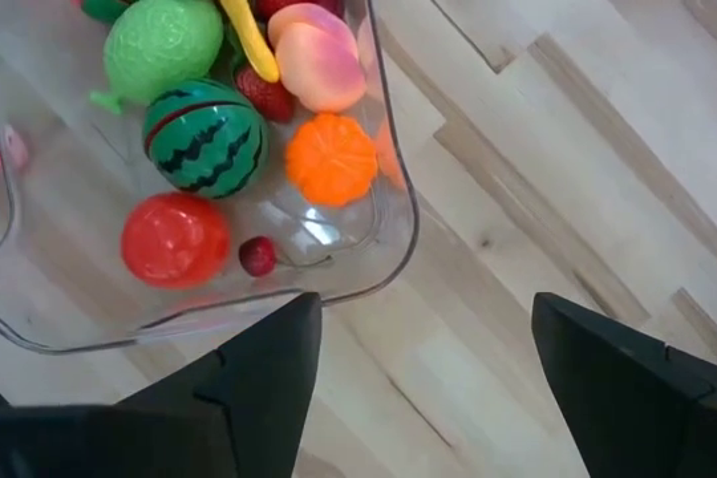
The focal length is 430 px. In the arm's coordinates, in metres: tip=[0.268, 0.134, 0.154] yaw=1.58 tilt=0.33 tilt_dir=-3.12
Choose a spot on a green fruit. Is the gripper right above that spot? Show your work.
Green fruit: at (165, 39)
Going straight down, the gripper lands at: (416, 258)
Gap right in the picture ≈ -0.130 m
Gap up in the picture ≈ 0.116 m
Picture right, in the arm's axes = (cos(yaw), sin(yaw)) = (cos(1.58), sin(1.58)) = (-0.009, 1.000)
Picture up, in the arm's axes = (-sin(yaw), cos(yaw)) = (-1.000, -0.009)
Move = gap right × picture right + gap up × picture up = -0.130 × (-0.009, 1.000) + 0.116 × (-1.000, -0.009) = (-0.115, -0.131) m
New position = tip + move = (0.268, 0.134) + (-0.115, -0.131) = (0.153, 0.003) m
Distance to move = √((-0.115)² + (-0.131)²) = 0.174 m
Lined up (within 0.02 m)? 0.174 ≥ 0.02, so no
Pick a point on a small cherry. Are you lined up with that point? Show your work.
Small cherry: at (256, 252)
Going straight down, the gripper lands at: (416, 258)
Gap right in the picture ≈ -0.092 m
Gap up in the picture ≈ 0.005 m
Picture right, in the arm's axes = (cos(yaw), sin(yaw)) = (cos(1.58), sin(1.58)) = (-0.009, 1.000)
Picture up, in the arm's axes = (-sin(yaw), cos(yaw)) = (-1.000, -0.009)
Move = gap right × picture right + gap up × picture up = -0.092 × (-0.009, 1.000) + 0.005 × (-1.000, -0.009) = (-0.004, -0.092) m
New position = tip + move = (0.268, 0.134) + (-0.004, -0.092) = (0.264, 0.042) m
Distance to move = √((-0.004)² + (-0.092)²) = 0.092 m
Lined up (within 0.02 m)? 0.092 ≥ 0.02, so no
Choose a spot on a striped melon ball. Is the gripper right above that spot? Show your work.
Striped melon ball: at (206, 145)
Going straight down, the gripper lands at: (416, 258)
Gap right in the picture ≈ -0.102 m
Gap up in the picture ≈ 0.059 m
Picture right, in the arm's axes = (cos(yaw), sin(yaw)) = (cos(1.58), sin(1.58)) = (-0.009, 1.000)
Picture up, in the arm's axes = (-sin(yaw), cos(yaw)) = (-1.000, -0.009)
Move = gap right × picture right + gap up × picture up = -0.102 × (-0.009, 1.000) + 0.059 × (-1.000, -0.009) = (-0.058, -0.103) m
New position = tip + move = (0.268, 0.134) + (-0.058, -0.103) = (0.210, 0.031) m
Distance to move = √((-0.058)² + (-0.103)²) = 0.118 m
Lined up (within 0.02 m)? 0.118 ≥ 0.02, so no
